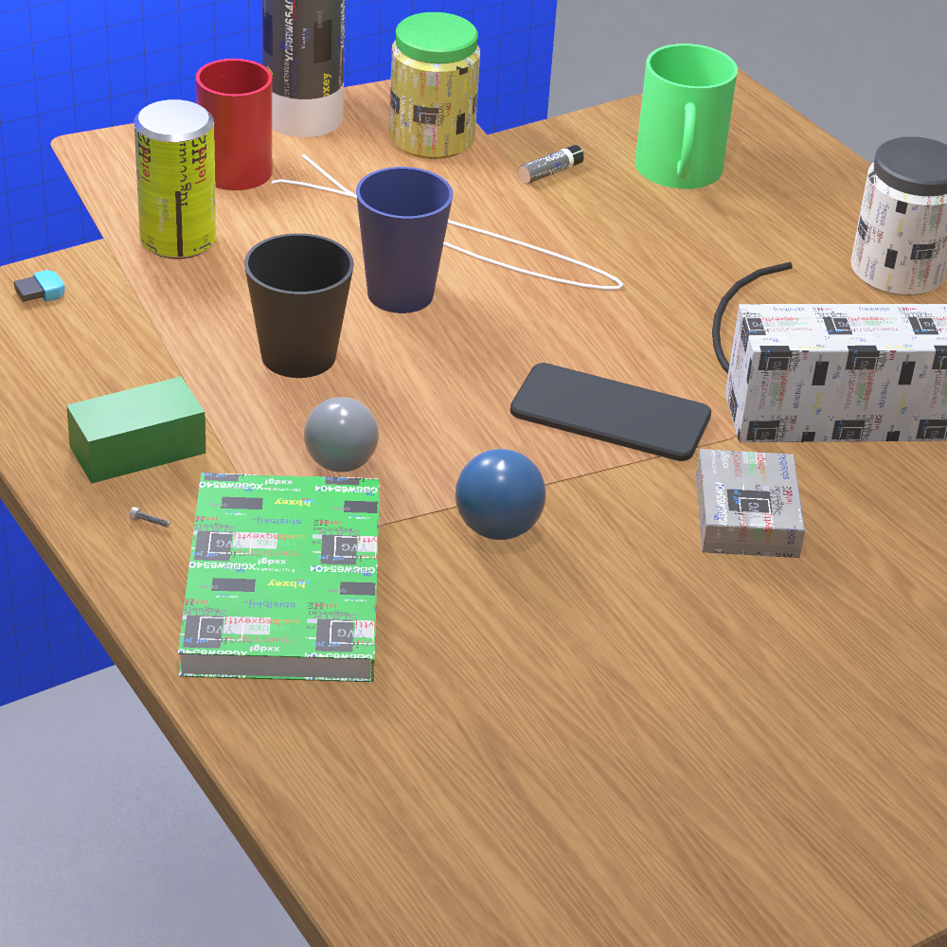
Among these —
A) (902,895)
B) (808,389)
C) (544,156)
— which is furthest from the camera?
(544,156)

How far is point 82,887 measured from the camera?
243.6 cm

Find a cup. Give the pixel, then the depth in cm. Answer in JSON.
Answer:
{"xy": [298, 317], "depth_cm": 171.8}

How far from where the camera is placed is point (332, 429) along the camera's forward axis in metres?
1.638

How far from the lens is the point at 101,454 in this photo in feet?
5.376

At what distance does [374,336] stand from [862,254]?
0.433m

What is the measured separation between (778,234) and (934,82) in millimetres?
2150

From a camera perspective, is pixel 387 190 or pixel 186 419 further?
pixel 387 190

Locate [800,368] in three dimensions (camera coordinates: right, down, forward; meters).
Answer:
(0.251, -0.080, 1.691)

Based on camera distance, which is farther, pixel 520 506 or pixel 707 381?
pixel 707 381

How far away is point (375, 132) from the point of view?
2074 millimetres

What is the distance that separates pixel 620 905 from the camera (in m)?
1.362

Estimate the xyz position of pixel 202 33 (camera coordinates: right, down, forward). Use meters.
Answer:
(-0.278, -0.450, 2.253)

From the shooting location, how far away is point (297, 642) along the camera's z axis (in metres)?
1.496

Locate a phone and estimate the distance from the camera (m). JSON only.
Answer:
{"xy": [611, 411], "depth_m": 1.741}

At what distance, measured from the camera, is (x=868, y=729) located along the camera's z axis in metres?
1.493

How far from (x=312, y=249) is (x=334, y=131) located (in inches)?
13.14

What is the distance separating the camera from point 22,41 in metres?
2.146

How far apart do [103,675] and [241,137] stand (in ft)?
3.141
